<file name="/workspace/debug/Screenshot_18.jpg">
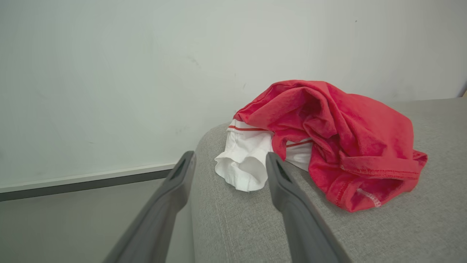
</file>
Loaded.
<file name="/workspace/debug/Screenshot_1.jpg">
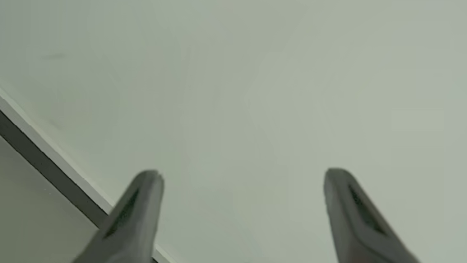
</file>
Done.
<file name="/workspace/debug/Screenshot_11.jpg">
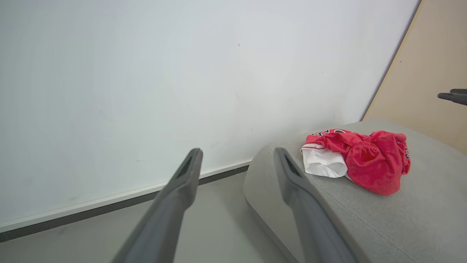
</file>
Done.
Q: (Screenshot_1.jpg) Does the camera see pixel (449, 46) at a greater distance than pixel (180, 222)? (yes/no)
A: No.
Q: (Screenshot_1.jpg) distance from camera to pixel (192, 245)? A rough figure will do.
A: 84 cm.
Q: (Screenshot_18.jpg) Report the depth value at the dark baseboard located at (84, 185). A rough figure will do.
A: 63 cm.
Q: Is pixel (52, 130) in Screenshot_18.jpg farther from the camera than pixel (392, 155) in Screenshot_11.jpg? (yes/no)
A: Yes.
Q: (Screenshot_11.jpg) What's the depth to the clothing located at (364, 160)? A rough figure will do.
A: 42 cm.
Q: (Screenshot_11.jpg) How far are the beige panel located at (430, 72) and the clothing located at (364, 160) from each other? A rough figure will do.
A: 125 cm.
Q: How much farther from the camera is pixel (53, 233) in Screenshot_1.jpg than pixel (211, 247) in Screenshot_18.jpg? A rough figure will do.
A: 52 cm.
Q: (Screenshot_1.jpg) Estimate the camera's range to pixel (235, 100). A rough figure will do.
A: 70 cm.
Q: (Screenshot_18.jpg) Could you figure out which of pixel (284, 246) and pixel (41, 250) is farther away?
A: Pixel (41, 250).
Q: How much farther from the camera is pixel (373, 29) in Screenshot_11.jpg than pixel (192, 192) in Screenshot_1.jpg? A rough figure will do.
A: 21 cm.
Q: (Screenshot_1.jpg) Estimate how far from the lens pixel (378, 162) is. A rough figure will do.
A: 74 cm.
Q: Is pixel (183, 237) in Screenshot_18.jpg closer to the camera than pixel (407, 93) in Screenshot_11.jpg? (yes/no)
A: Yes.
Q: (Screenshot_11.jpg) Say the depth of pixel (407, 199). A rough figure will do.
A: 41 cm.
